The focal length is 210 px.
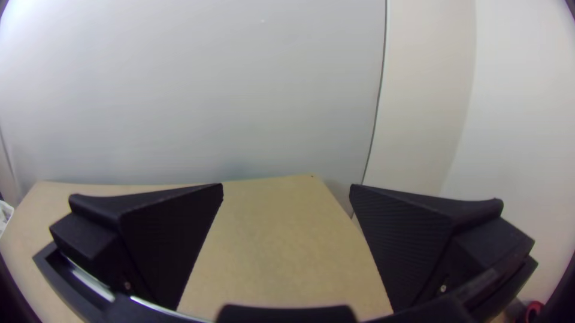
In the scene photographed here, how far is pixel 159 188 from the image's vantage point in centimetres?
50.7

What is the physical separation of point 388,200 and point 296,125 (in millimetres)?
577

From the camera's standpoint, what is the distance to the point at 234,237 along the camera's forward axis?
38.9cm

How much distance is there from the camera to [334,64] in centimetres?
59.9

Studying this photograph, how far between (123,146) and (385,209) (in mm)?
683

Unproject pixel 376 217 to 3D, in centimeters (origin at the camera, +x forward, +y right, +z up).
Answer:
(7.8, 3.8, -3.4)

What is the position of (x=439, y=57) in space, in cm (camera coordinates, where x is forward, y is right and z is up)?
(72.1, 71.3, 37.8)

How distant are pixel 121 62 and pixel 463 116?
1769mm

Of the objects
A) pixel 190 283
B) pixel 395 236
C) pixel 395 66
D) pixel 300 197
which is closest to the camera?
pixel 395 236

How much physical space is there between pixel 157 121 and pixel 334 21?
23.57 inches

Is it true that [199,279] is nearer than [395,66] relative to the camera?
Yes

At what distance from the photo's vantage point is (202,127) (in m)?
0.550

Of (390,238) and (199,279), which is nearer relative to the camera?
(390,238)

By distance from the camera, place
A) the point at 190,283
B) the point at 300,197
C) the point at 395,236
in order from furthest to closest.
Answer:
the point at 300,197, the point at 190,283, the point at 395,236

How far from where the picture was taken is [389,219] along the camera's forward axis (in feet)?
0.223

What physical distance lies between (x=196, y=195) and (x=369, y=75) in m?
0.702

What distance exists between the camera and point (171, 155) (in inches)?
21.48

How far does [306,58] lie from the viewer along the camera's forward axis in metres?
0.565

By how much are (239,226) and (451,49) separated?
1.188 metres

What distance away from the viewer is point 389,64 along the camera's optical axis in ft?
2.149

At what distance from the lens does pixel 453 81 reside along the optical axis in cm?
82.9

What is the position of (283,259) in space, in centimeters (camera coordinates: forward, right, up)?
(34.7, -0.8, -23.6)

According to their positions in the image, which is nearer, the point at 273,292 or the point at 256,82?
the point at 273,292
